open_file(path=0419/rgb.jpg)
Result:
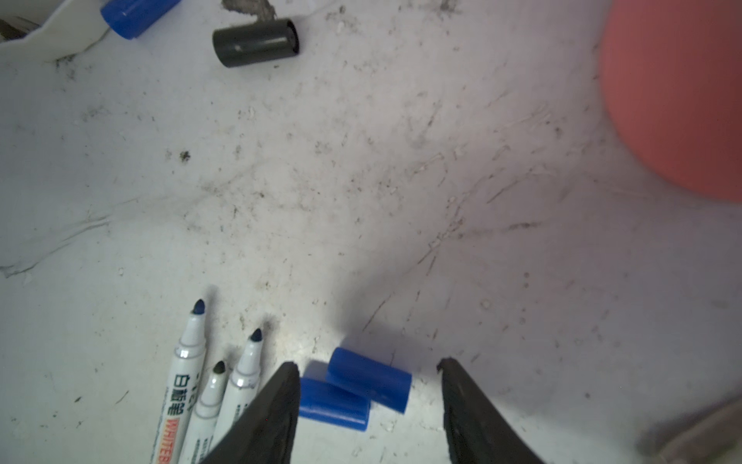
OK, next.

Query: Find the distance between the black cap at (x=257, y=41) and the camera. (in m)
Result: 0.109
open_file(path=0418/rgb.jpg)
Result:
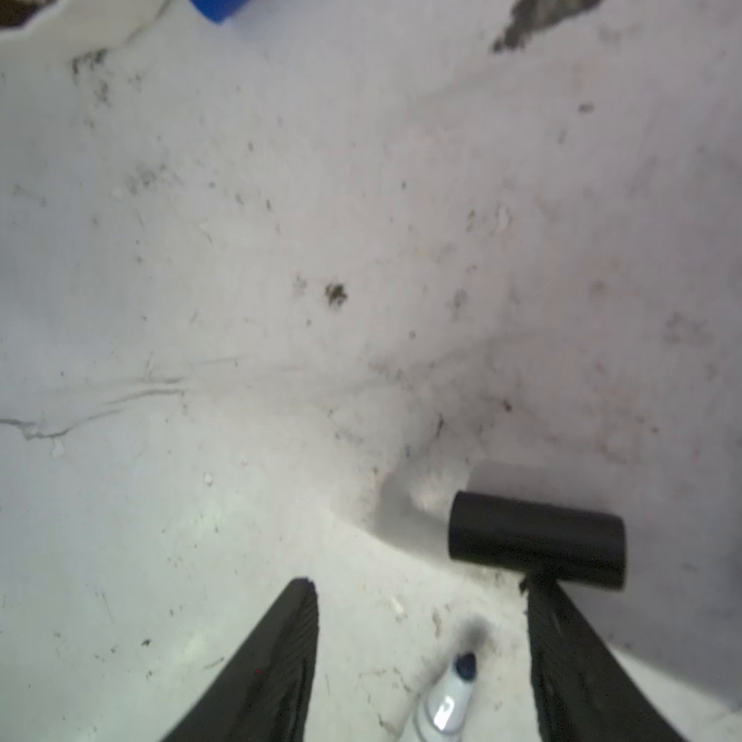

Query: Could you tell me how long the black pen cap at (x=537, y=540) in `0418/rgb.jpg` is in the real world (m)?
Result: 0.035
